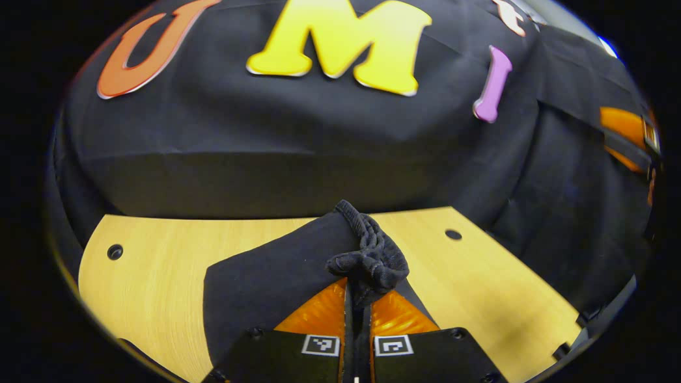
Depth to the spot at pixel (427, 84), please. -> 37.3 cm
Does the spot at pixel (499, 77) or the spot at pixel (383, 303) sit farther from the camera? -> the spot at pixel (499, 77)
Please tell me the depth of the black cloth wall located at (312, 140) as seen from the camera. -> 36.3 cm
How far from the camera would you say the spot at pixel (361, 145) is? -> 40.0 cm
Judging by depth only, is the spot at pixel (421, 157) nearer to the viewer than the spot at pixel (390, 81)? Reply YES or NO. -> NO
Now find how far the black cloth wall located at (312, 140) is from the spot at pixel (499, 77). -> 59.3 cm
